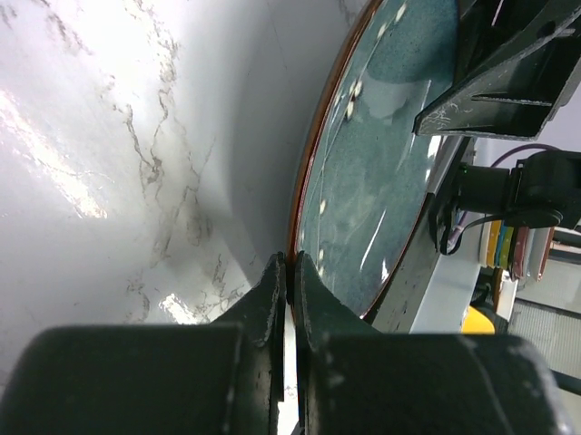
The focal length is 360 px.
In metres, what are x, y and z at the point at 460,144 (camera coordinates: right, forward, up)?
(0.226, 0.484, 0.102)

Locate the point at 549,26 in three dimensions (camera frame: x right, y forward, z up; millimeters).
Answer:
(132, 183, 100)

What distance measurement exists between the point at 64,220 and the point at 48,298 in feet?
0.072

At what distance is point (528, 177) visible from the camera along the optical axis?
1.357 feet

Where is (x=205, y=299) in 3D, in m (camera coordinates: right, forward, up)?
(-0.037, 0.146, -0.033)

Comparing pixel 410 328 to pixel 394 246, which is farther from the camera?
pixel 410 328

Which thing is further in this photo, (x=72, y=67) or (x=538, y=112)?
(x=538, y=112)

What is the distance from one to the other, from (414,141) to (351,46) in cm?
14.3

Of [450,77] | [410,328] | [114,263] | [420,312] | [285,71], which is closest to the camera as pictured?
[114,263]

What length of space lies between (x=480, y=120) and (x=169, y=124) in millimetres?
192

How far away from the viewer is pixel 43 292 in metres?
0.095

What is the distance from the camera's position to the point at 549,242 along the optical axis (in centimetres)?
81.4

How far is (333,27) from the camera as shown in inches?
7.45

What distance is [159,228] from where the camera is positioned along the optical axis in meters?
0.122

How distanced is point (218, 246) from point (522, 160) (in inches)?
17.49

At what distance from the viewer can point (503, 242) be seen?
0.833 metres

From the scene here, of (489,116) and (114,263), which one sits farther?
(489,116)

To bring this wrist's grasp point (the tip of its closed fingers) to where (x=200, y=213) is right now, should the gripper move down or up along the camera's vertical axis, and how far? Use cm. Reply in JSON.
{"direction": "up", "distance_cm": 2.1}

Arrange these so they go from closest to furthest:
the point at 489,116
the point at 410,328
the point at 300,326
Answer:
the point at 300,326, the point at 489,116, the point at 410,328

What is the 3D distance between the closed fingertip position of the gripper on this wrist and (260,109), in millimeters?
67

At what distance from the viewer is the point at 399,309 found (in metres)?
0.380

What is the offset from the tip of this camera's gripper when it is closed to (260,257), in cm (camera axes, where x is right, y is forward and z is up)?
(-1.5, 2.2, 0.0)

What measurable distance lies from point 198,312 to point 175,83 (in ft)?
0.285

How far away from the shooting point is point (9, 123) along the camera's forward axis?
0.083m

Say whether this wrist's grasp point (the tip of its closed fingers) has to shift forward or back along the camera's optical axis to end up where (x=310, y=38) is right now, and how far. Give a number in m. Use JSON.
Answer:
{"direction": "forward", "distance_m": 0.024}

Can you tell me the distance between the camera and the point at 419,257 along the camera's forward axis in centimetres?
40.9
